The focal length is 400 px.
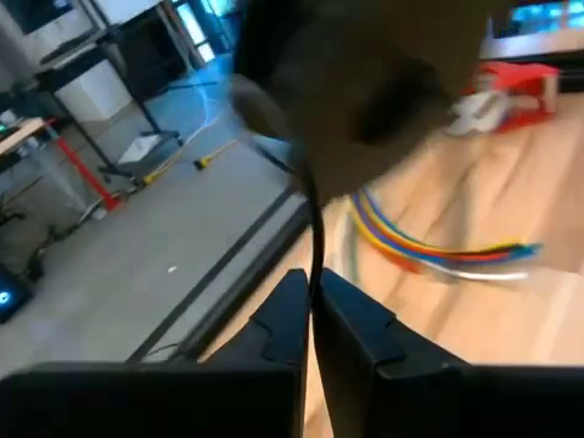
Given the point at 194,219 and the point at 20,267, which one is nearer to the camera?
the point at 194,219

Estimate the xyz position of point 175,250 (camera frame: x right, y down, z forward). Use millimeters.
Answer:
(-636, 169, 2109)

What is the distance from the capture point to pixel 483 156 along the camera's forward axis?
1.553 feet

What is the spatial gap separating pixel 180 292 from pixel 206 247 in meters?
0.293

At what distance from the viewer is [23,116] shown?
265.7 centimetres

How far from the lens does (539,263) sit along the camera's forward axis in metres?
0.344

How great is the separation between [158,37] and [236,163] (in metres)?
2.490

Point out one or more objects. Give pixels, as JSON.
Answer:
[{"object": "single strand", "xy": [316, 246]}]

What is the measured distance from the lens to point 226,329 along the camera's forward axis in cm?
41.9

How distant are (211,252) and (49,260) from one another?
1428mm

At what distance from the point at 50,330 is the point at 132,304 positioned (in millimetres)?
518

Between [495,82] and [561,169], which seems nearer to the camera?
[561,169]

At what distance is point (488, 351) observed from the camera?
30.5 centimetres

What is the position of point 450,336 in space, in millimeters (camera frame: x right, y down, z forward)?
(128, 95, 325)

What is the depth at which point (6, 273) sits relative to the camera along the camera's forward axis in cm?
220.4

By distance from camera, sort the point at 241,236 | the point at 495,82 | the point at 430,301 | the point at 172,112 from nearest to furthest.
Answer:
1. the point at 430,301
2. the point at 495,82
3. the point at 241,236
4. the point at 172,112

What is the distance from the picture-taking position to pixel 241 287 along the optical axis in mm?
438

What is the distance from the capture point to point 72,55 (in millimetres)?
2629
